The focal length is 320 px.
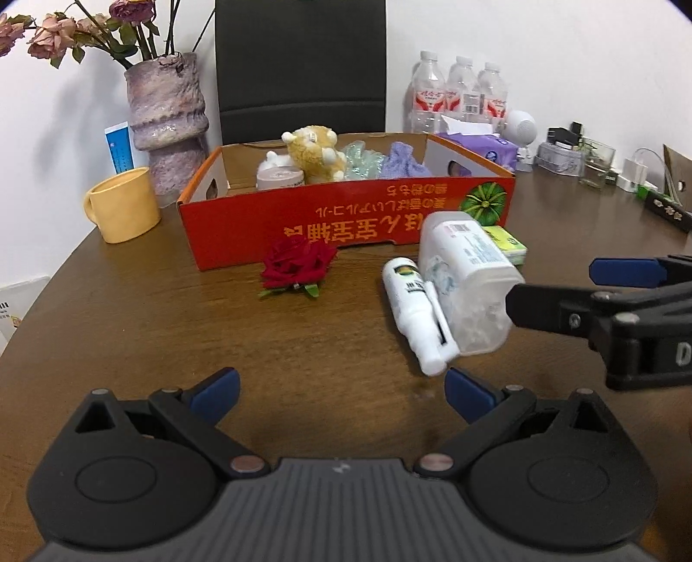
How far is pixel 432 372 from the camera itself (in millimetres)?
175

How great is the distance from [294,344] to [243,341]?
37 millimetres

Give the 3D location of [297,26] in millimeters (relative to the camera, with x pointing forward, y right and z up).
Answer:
(346, -66, 380)

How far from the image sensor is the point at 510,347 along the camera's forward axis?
20.0 centimetres

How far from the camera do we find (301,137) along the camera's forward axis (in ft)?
1.065

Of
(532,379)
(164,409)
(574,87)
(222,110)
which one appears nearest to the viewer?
(164,409)

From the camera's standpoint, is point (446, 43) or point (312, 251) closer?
point (312, 251)

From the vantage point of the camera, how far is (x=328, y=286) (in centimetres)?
26.1

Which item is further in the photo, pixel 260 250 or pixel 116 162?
pixel 116 162

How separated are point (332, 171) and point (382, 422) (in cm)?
30.3

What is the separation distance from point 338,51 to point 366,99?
0.088 metres

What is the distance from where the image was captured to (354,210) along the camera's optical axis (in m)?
0.277

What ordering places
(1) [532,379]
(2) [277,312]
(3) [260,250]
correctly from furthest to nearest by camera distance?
(3) [260,250] > (2) [277,312] > (1) [532,379]

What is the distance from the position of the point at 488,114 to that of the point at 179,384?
66.3 cm

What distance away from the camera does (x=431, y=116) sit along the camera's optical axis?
1.689 feet

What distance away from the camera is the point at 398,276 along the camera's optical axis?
8.77 inches

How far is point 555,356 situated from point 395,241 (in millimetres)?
181

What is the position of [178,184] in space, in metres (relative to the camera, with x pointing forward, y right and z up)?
(0.461, -0.269, 0.173)

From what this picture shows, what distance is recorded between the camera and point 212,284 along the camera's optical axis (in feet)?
0.880

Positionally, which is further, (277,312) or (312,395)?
(277,312)

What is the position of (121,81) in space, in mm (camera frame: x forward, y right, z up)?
(405, -420, 397)

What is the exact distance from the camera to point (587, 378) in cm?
17.0

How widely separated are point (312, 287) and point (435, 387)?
0.386 feet
